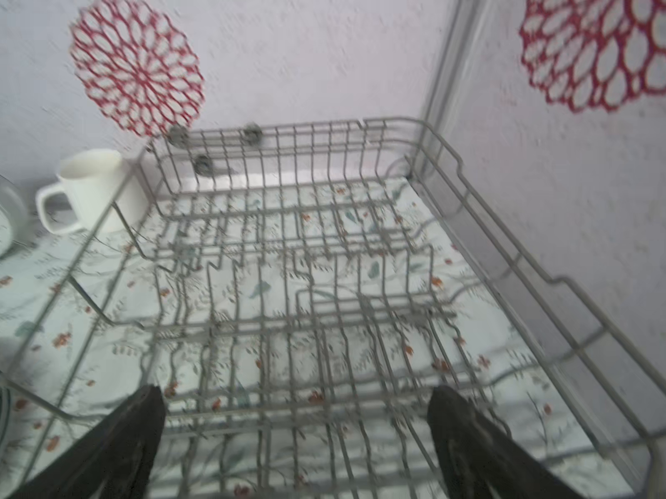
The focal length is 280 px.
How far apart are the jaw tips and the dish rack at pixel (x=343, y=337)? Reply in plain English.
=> approx 21.9 centimetres
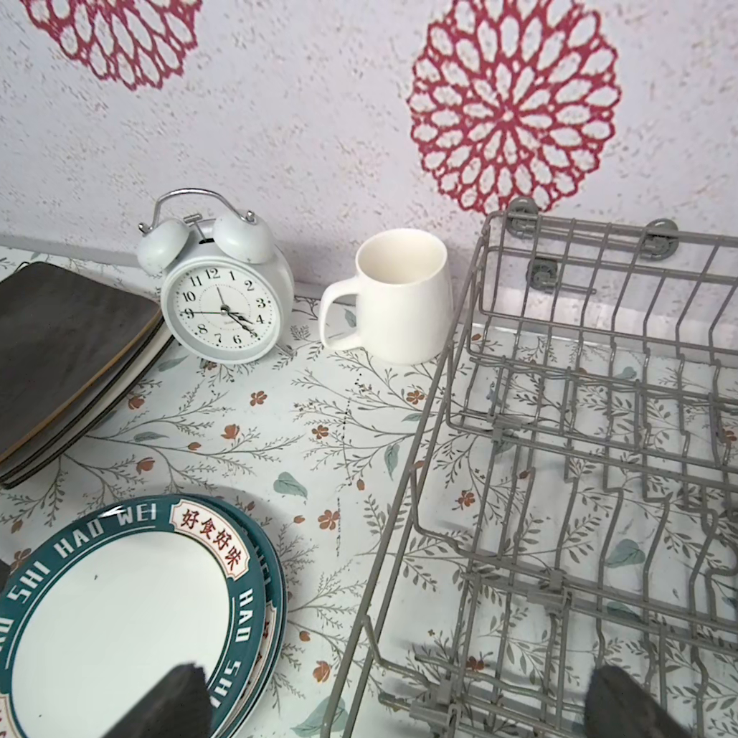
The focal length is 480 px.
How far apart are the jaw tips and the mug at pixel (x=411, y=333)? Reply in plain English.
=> approx 36.2 centimetres
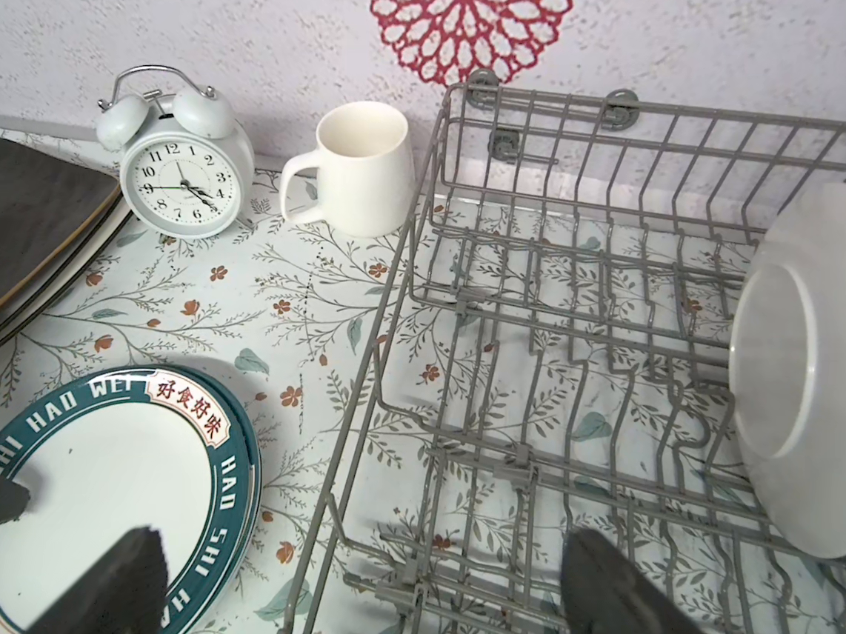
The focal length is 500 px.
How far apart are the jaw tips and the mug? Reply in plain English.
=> approx 35.4 centimetres
